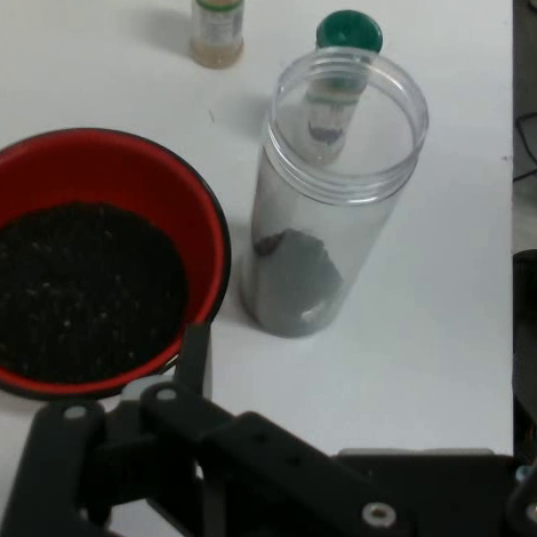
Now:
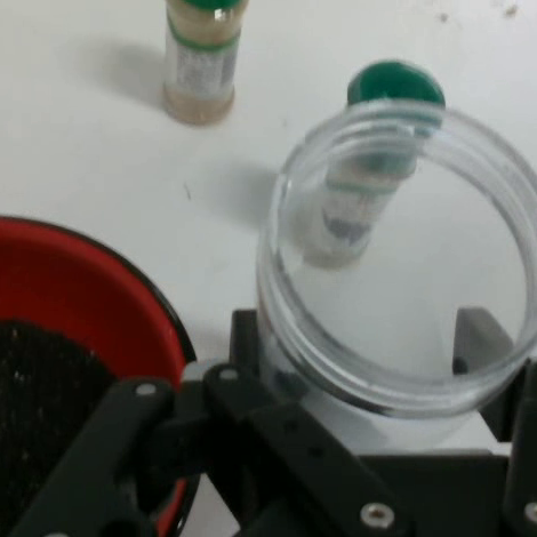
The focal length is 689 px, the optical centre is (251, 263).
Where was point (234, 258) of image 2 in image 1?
[247, 162]
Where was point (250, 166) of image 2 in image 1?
[256, 96]
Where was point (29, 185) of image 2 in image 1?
[98, 116]
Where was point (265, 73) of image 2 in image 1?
[266, 27]
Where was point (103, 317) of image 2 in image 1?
[160, 195]
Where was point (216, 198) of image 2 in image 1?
[232, 120]
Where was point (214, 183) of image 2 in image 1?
[230, 109]
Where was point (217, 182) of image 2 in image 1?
[232, 108]
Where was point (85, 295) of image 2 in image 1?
[147, 180]
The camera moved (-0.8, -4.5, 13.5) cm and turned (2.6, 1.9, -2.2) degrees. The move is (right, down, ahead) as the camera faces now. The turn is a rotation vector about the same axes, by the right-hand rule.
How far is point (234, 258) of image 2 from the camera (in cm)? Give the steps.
Same point in image 1: (247, 162)
Lens distortion: small
Without the rotation = (247, 162) rotated by (-2.6, -1.9, 2.2) degrees = (227, 193)
Parallax in y = 193 − 258 = -65 px
Pixels from centre = 193 − 263 = -70 px
Depth = (focal length × move down − pixels from centre × move ahead) ÷ parallax = (689 × (-4.5) − (-70) × 13.5) ÷ (-65) = (-3100.5 − (-945)) ÷ (-65) = -2155.5 ÷ (-65) = 33.2 cm
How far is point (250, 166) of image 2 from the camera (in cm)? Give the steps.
Same point in image 1: (256, 96)
Lens distortion: small
Without the rotation = (256, 96) rotated by (-2.6, -1.9, 2.2) degrees = (239, 129)
Parallax in y = 129 − 166 = -37 px
Pixels from centre = 129 − 263 = -134 px
Depth = (focal length × move down − pixels from centre × move ahead) ÷ parallax = (689 × (-4.5) − (-134) × 13.5) ÷ (-37) = (-3100.5 − (-1809)) ÷ (-37) = -1291.5 ÷ (-37) = 34.9 cm
